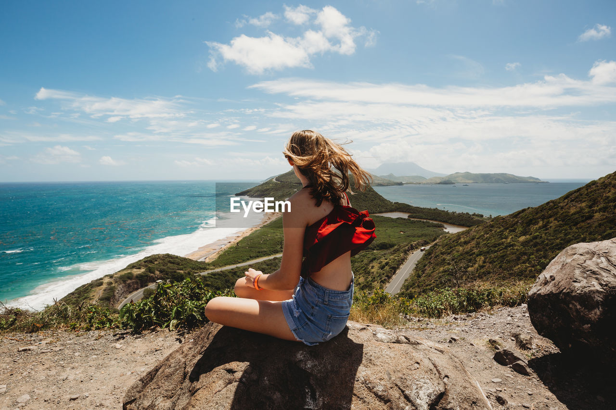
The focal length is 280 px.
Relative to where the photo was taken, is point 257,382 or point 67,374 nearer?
point 257,382

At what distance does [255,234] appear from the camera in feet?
237

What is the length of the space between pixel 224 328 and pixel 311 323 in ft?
3.45

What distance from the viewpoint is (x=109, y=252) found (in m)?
62.0

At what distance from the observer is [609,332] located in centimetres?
304

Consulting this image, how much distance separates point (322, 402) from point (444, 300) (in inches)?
259

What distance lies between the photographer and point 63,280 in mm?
42469

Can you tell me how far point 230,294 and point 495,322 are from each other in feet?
17.4

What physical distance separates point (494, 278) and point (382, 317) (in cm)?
1778

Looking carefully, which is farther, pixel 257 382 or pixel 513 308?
pixel 513 308

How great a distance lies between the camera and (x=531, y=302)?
394 centimetres

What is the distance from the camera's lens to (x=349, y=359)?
2.53 meters

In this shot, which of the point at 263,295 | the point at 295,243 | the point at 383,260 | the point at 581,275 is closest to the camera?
the point at 295,243

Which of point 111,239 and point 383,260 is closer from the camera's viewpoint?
point 383,260

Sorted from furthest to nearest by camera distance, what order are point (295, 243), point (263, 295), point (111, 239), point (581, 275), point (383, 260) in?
point (111, 239)
point (383, 260)
point (581, 275)
point (263, 295)
point (295, 243)

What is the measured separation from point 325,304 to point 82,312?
20.4 ft

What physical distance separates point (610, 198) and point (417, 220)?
5663cm

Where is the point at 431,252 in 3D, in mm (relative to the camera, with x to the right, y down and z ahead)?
(15801, 6099, 36219)

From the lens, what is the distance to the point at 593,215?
21.4 metres

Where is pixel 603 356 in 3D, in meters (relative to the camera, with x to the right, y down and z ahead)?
(3.25, 1.67, 3.11)

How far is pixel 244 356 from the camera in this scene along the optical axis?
2.49 m

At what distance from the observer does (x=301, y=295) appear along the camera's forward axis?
2346mm

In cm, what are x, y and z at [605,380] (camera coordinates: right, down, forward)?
(342, 202, 325)
